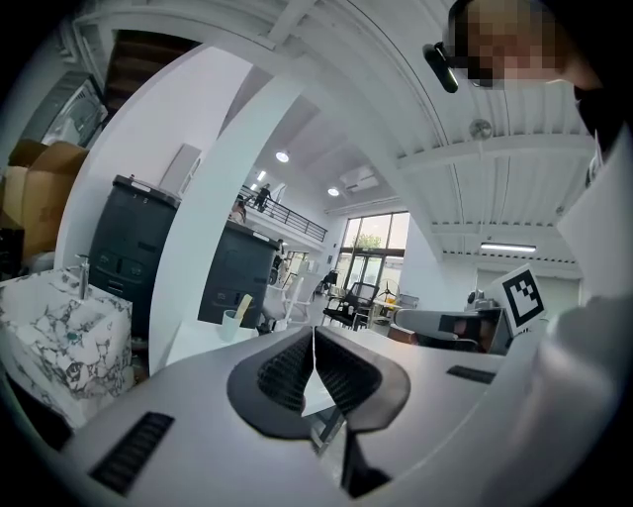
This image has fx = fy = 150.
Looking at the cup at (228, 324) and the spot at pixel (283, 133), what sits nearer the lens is the cup at (228, 324).
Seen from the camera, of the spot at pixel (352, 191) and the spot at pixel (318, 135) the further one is the spot at pixel (352, 191).
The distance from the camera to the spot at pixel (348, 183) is 5.81 m.
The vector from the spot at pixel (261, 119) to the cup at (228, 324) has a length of 0.99 m.
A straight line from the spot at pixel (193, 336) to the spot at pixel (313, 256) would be 7.00 m long.
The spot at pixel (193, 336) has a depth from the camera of 0.42 m.
